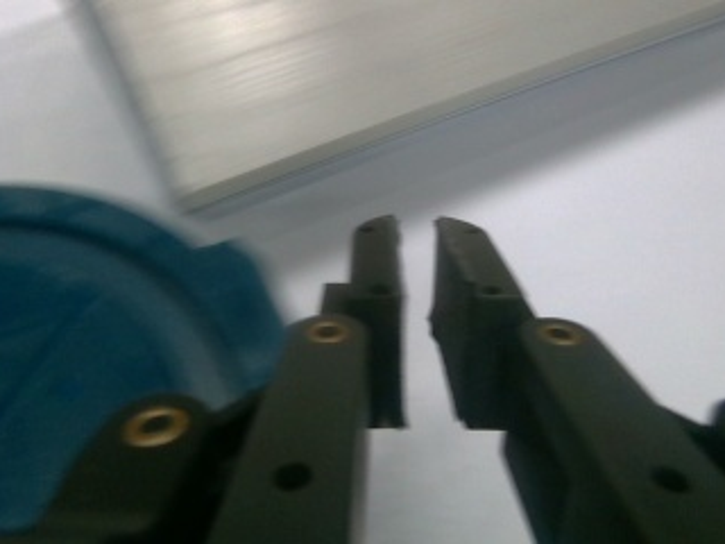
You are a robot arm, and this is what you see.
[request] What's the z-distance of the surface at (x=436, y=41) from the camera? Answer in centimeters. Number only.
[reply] 24.1
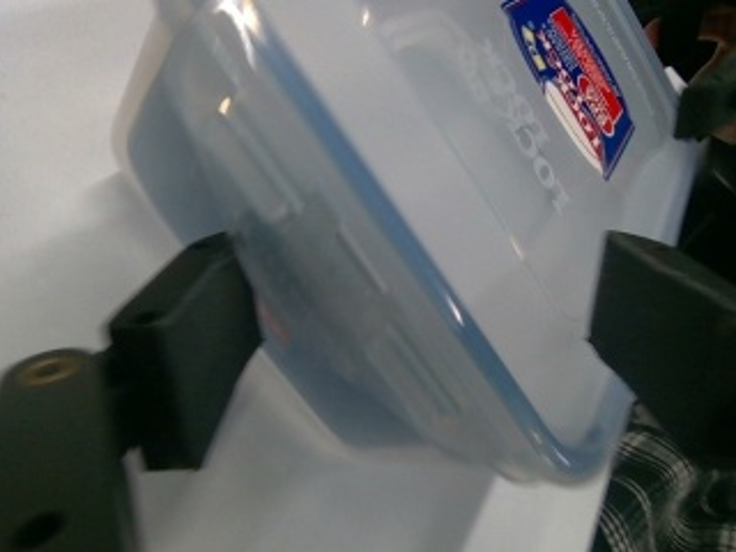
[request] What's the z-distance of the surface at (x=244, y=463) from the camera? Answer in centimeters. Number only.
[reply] 12.3
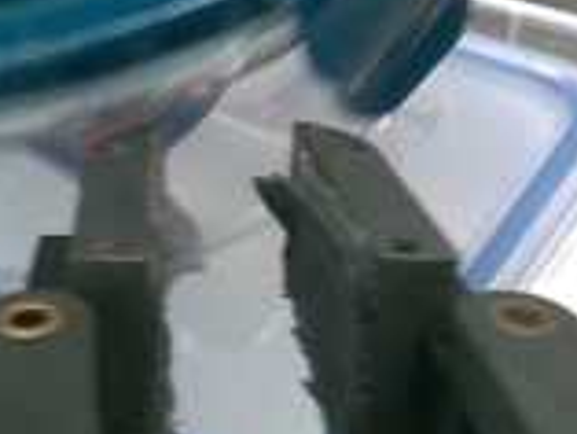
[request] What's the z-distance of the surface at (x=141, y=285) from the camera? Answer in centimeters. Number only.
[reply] 8.0
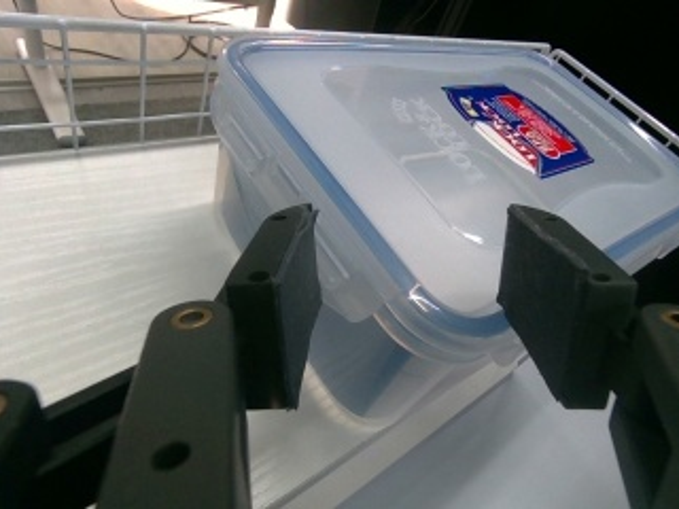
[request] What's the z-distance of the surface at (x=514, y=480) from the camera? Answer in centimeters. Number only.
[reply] 36.8
